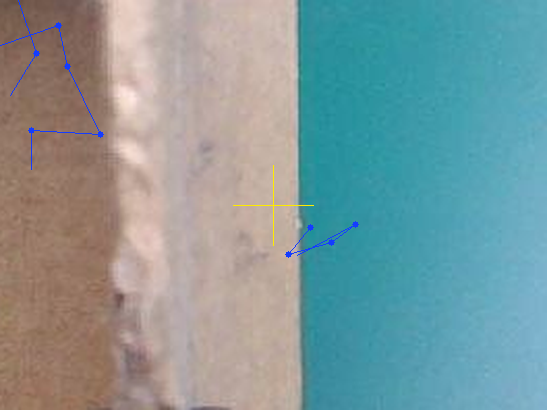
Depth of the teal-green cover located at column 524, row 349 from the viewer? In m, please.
0.459
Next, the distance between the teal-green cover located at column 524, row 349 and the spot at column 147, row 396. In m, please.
0.383
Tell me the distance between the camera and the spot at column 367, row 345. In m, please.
0.473
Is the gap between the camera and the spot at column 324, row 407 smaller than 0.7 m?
Yes.
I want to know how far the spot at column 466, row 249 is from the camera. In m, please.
0.490
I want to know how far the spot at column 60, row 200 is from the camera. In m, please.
0.214
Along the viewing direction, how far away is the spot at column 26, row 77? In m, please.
0.213
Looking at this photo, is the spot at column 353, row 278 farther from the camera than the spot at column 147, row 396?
Yes.
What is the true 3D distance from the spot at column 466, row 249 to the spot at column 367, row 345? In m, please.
0.066
